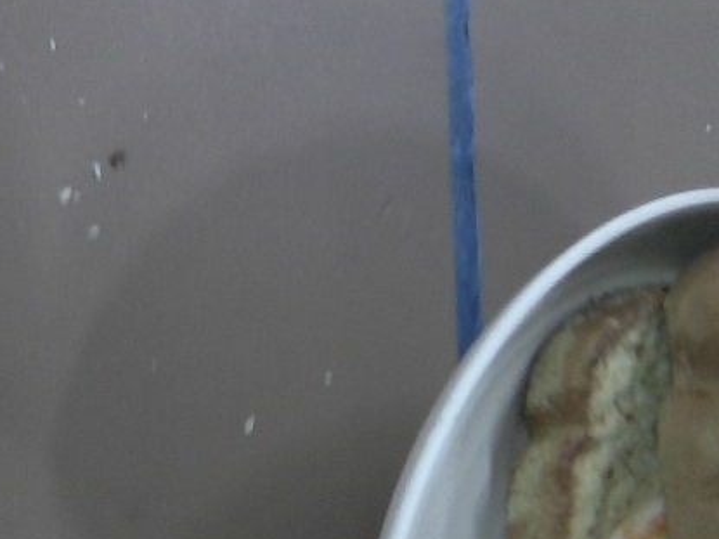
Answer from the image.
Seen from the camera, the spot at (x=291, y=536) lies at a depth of 22.4 cm.
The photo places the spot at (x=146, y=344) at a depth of 20.9 cm.
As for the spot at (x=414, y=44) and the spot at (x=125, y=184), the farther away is the spot at (x=414, y=44).
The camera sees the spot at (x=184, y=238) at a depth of 21.6 cm.
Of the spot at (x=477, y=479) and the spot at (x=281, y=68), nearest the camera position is the spot at (x=477, y=479).
